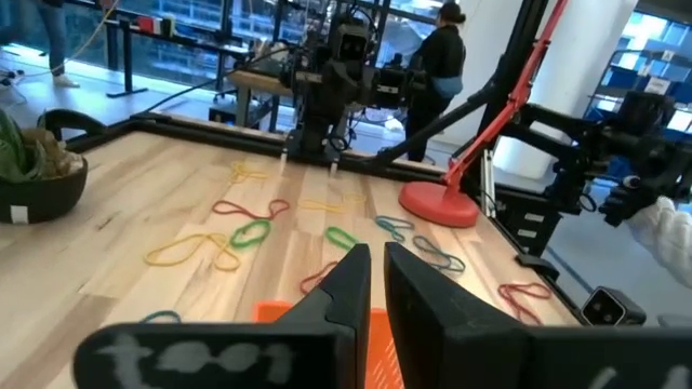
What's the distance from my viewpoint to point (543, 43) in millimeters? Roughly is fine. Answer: 642 mm
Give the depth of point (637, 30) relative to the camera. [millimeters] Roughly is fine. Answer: 4148 mm
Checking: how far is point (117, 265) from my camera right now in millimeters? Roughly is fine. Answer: 346 mm
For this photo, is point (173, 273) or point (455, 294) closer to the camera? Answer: Point (455, 294)
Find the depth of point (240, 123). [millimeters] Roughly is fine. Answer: 2003 mm
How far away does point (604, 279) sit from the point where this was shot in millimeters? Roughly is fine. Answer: 2553 mm
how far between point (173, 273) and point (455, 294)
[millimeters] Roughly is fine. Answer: 348 mm
